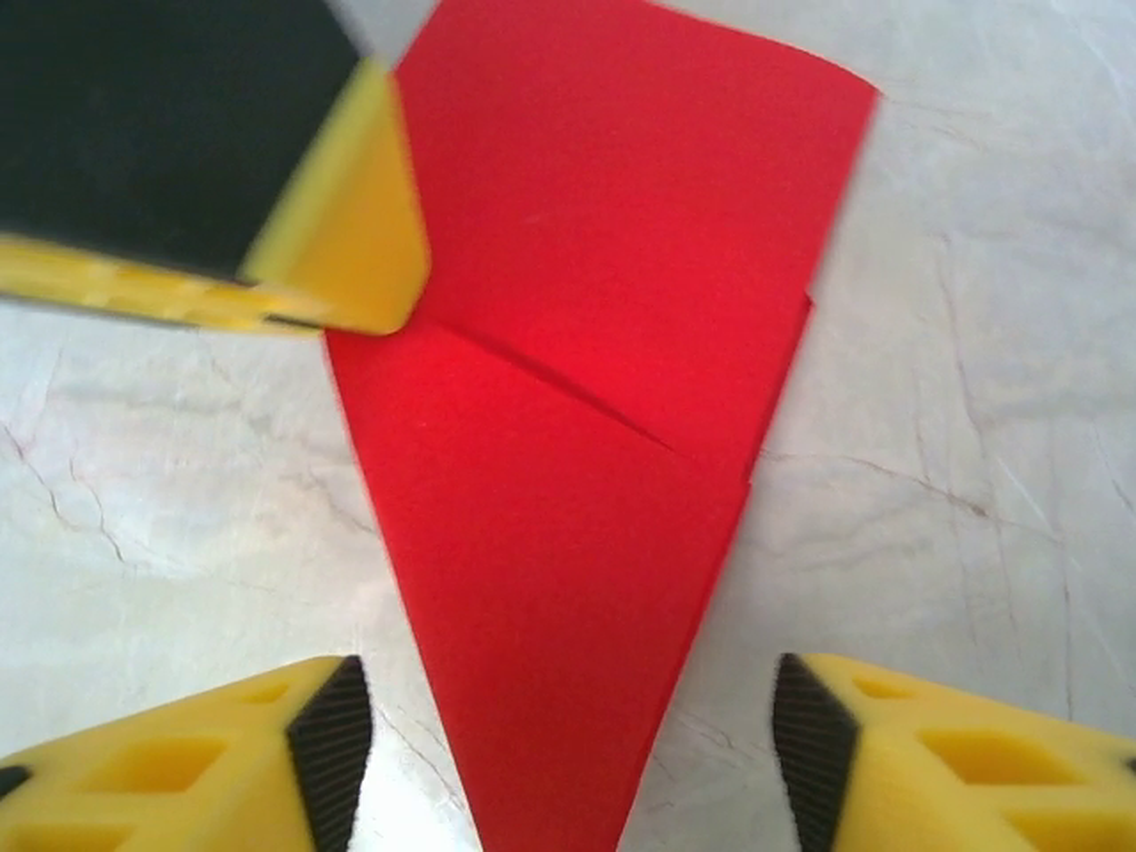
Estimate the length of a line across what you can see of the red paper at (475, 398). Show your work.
Real size ~ 8.5 cm
Endpoints: (330, 352), (746, 484)
Size in pixels = sqrt((746 - 330)**2 + (484 - 352)**2) = 436 px
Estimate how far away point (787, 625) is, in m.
0.131
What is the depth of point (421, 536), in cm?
13.2
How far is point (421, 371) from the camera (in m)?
0.130
